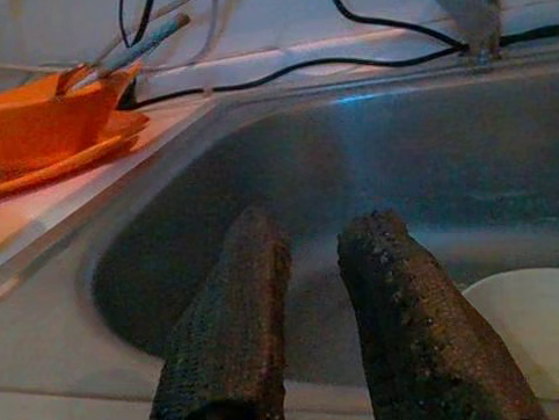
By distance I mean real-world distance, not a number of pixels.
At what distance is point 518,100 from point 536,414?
1.339 feet

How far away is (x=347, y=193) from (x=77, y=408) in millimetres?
363

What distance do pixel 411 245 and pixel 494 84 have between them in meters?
0.379

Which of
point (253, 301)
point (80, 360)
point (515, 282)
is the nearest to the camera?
point (253, 301)

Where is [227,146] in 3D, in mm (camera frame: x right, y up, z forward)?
(-45, 55, 405)

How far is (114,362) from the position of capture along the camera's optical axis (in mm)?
149

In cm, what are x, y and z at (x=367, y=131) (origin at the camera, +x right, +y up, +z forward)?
(8.3, 7.5, 44.5)

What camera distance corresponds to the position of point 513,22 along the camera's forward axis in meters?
0.458

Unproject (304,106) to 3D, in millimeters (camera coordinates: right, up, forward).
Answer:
(23, 100, 446)

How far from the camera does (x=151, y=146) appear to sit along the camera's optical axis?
0.409 meters

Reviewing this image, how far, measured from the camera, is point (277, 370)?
62 millimetres

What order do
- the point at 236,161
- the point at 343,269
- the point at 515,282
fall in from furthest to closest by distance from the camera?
the point at 236,161 > the point at 515,282 > the point at 343,269

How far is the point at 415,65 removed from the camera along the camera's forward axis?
47.5 centimetres

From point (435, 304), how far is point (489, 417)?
0.055ft

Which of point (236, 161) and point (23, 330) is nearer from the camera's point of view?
point (23, 330)

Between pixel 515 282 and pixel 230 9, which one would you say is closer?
pixel 515 282

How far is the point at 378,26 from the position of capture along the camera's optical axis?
0.484 m

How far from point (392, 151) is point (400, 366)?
398 millimetres

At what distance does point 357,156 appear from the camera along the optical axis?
45.3 cm

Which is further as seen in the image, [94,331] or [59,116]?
[59,116]

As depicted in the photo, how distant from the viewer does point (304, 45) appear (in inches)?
20.34

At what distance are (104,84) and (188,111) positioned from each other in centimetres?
12.9

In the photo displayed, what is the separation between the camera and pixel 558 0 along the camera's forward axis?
17.51 inches
